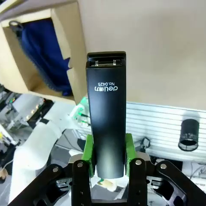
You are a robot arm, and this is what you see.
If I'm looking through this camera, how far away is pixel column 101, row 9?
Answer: Around 28.3 cm
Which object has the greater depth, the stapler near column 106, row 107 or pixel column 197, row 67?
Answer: Pixel column 197, row 67
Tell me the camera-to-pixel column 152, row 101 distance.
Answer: Around 38.9 cm
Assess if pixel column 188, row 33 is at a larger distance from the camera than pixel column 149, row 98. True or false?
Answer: False
